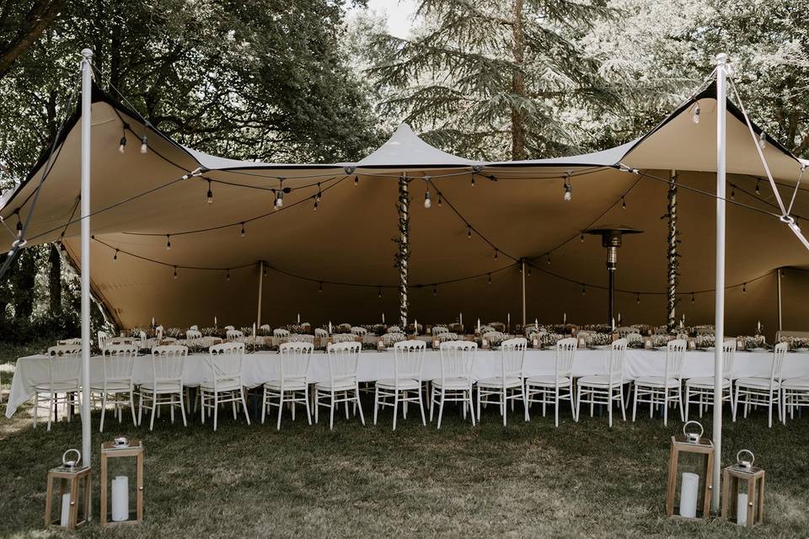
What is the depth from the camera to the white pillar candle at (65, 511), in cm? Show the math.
Edges: (67, 492), (64, 527)
Real span parallel to the image plane ≈ 21.1 cm
Span in pixels = √((67 − 64)² + (527 − 492)²) = 35 px
Focal length ≈ 660 px
Depth = focal length × real span ÷ span in pixels = 660 × 21.1 ÷ 35 = 397.9 cm
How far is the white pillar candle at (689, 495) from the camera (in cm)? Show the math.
Edges: (690, 472), (687, 518)
Real span parallel to the image plane ≈ 29.4 cm
Span in pixels = √((690 − 687)² + (518 − 472)²) = 46 px
Depth = focal length × real span ÷ span in pixels = 660 × 29.4 ÷ 46 = 421.8 cm
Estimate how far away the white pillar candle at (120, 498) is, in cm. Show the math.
Edges: (120, 475), (120, 522)
Real span parallel to the image plane ≈ 29.3 cm
Span in pixels = 522 − 475 = 47 px
Depth = focal length × real span ÷ span in pixels = 660 × 29.3 ÷ 47 = 411.4 cm
